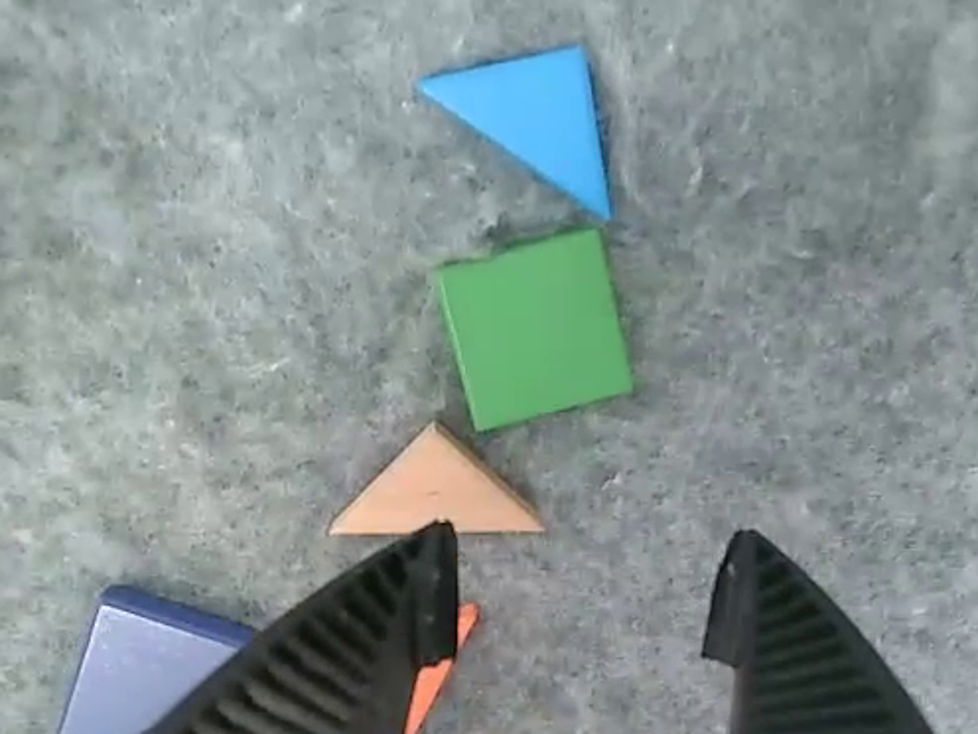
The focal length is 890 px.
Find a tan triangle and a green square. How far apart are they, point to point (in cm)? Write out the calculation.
Tan triangle: at (440, 492), depth ≈ 20.3 cm
Green square: at (533, 328), depth ≈ 19.2 cm
Difference in the image plane ≈ 4.2 cm
Depth difference = 20.3 − 19.2 = 1.1 cm
Total distance = √(difference in the image plane² + depth difference²) = √(4.2² + 1.1²) = 4.3 cm
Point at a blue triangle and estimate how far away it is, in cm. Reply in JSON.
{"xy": [533, 113], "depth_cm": 18.2}
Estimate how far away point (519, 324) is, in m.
0.19
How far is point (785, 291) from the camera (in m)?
0.20
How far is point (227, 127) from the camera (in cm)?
18.5
